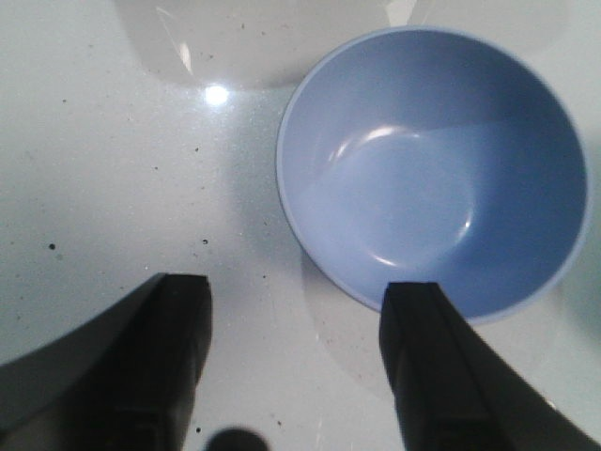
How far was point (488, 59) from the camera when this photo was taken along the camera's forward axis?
0.722 ft

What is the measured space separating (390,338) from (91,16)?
0.269 metres

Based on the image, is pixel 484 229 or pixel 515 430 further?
pixel 484 229

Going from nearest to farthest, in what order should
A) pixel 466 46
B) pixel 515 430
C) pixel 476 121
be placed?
pixel 515 430 → pixel 466 46 → pixel 476 121

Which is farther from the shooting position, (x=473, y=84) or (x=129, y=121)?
(x=129, y=121)

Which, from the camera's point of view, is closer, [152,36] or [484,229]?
[484,229]

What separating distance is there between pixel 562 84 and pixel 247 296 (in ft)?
0.723

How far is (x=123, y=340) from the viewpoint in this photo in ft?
0.277

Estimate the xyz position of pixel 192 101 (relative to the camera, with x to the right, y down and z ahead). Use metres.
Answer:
(-0.062, -0.059, 0.264)

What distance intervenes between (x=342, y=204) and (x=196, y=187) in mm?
79

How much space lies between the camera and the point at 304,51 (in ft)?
0.906

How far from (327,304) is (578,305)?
12.9cm

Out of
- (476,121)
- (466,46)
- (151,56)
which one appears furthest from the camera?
(151,56)

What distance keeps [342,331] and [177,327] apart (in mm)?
149

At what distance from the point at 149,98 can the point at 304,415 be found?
18.9cm

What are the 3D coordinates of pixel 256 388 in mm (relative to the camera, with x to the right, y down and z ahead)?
(-21, 88, 223)

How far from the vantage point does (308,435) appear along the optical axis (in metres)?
0.218

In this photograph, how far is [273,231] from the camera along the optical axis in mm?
244

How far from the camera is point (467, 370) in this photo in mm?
82

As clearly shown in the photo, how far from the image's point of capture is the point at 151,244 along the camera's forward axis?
0.788 ft

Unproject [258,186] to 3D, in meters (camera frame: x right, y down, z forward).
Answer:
(-0.023, -0.010, 0.251)

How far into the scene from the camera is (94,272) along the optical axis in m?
0.235

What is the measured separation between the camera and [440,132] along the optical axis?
0.252 m
